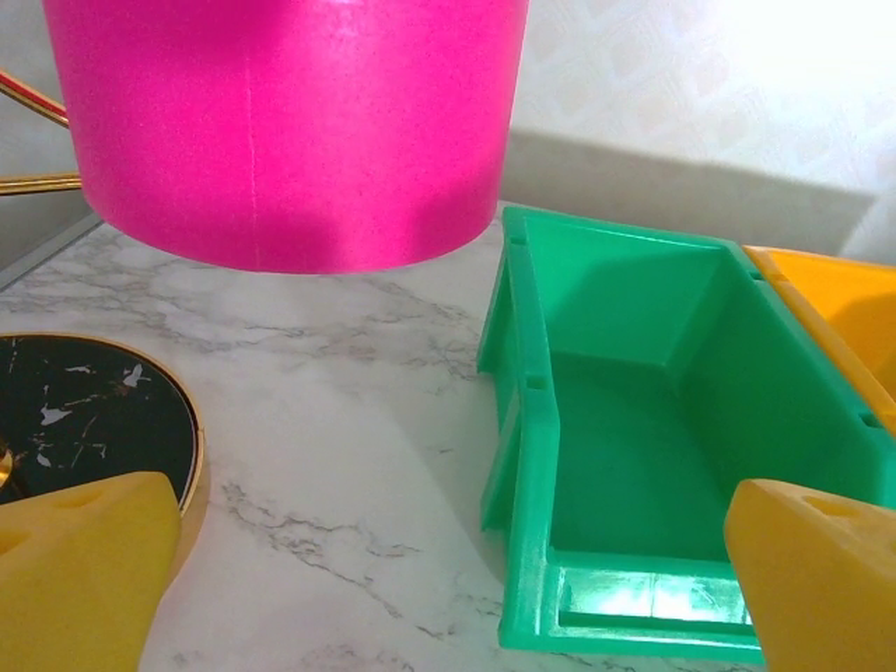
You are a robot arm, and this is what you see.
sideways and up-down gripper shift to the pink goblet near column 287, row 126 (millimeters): 23 to the left, then 60 up
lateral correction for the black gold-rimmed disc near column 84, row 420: left
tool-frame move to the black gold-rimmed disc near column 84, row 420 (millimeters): 139 to the left, then 57 down, then 91 forward
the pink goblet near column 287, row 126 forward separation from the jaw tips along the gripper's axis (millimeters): 12
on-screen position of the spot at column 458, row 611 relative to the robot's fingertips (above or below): below
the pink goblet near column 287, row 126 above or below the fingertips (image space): above
